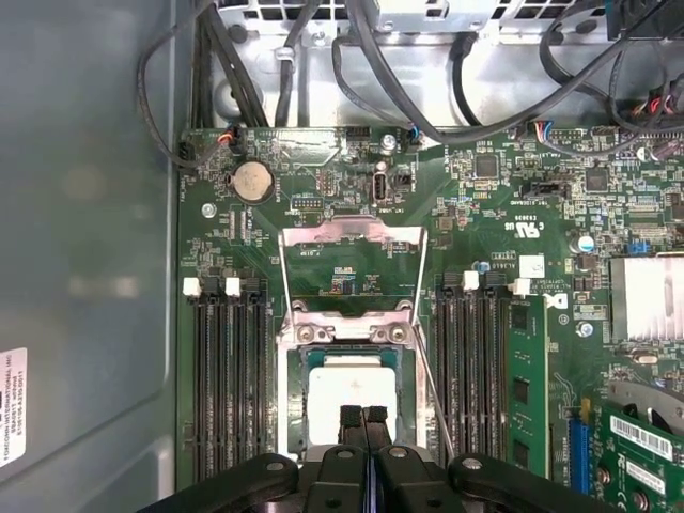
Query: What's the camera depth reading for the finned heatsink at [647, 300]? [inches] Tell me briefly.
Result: 8.1 in, roughly.
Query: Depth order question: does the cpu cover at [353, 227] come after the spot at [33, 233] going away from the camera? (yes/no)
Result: yes
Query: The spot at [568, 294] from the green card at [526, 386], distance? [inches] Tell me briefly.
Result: approx 2.3 in
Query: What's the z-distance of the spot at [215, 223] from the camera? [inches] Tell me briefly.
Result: Approximately 8.7 in.
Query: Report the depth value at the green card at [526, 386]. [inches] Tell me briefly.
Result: About 7.6 in.
